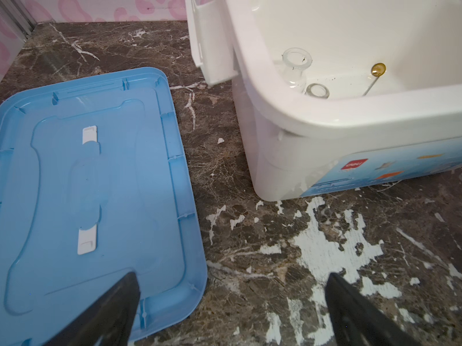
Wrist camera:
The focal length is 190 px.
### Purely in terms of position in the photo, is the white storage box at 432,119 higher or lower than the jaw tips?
Higher.

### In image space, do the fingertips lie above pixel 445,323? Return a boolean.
True.

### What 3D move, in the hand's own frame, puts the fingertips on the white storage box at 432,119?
0.085 m right, 0.070 m up, 0.019 m forward.

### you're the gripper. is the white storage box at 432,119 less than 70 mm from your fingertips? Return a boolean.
False

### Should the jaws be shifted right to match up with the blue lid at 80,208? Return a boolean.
False

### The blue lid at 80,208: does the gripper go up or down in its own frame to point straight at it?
Down.

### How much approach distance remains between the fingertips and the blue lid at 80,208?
Approx. 0.130 m.

